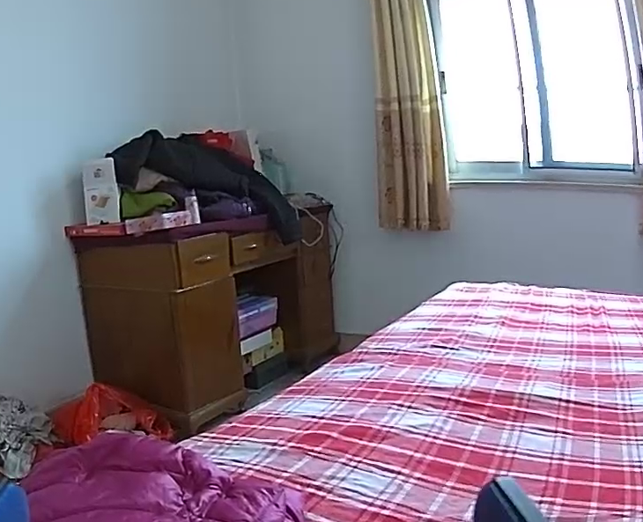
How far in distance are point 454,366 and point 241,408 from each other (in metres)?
1.350

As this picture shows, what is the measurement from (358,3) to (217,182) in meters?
1.207

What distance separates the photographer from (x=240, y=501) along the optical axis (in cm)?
38.6

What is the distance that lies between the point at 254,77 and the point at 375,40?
737 millimetres

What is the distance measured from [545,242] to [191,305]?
4.989ft

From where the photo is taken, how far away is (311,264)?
249.7 cm

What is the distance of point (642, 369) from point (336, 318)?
6.561 feet

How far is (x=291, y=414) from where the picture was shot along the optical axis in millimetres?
704

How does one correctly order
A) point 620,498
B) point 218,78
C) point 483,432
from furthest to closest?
point 218,78, point 483,432, point 620,498

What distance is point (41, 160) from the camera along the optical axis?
1.824 m

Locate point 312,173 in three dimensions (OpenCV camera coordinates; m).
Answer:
(-0.041, -0.439, 2.690)

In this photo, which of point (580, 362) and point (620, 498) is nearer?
point (620, 498)

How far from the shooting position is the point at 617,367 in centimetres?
81.4

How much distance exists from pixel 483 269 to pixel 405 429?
186.0cm

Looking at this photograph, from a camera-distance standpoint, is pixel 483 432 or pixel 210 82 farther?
pixel 210 82

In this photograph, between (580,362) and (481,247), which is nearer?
(580,362)

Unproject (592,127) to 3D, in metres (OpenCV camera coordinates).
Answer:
(1.209, -0.618, 2.132)

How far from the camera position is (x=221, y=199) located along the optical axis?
2041 mm

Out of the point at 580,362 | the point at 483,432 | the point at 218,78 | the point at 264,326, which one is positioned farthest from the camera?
the point at 218,78

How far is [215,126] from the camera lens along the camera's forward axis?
2.627m

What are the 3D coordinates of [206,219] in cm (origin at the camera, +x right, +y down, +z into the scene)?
(-41.5, -15.5, 192.9)

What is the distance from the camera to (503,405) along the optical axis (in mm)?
686

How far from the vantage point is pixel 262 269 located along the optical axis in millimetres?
2389
